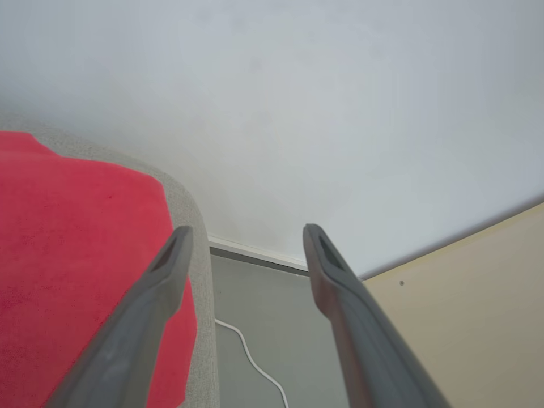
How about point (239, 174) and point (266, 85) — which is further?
point (239, 174)

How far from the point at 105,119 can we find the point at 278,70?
0.778 feet

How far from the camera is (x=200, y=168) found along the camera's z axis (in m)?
0.451

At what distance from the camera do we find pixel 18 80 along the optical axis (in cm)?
31.7

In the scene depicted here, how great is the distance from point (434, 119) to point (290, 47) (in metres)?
0.248

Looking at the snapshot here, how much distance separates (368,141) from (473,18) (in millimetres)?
184

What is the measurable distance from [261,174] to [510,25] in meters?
0.368

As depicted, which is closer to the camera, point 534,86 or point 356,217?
point 534,86

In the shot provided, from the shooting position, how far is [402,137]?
0.457m

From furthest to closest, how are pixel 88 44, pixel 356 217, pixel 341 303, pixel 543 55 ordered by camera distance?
pixel 356 217 > pixel 543 55 > pixel 88 44 > pixel 341 303

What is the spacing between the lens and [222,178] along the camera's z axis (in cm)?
47.1

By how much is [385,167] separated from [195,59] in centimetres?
34.5

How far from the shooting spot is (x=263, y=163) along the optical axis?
0.462 meters

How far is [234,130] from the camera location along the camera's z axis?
412 mm

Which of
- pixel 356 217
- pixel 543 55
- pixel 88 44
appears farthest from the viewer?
pixel 356 217

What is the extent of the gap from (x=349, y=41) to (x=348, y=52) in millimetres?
14

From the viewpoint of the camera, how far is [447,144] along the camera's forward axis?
1.565 feet

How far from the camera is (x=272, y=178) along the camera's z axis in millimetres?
486

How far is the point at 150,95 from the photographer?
1.173 feet

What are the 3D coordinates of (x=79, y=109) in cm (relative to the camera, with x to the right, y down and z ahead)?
(-25.0, -12.3, 35.5)

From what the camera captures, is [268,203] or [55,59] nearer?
[55,59]

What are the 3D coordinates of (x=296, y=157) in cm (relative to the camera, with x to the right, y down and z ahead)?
(3.9, -7.5, 46.1)

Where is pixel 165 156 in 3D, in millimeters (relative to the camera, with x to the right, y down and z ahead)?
(-163, -73, 427)
